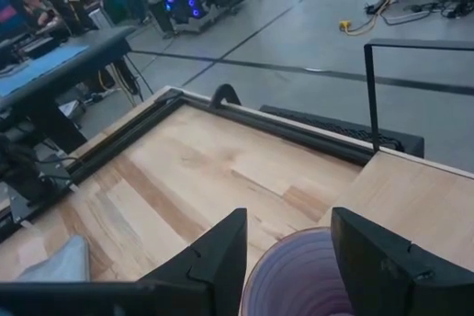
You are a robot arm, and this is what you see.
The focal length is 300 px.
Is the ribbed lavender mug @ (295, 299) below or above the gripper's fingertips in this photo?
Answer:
below
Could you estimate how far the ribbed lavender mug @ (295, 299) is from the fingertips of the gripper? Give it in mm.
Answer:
120
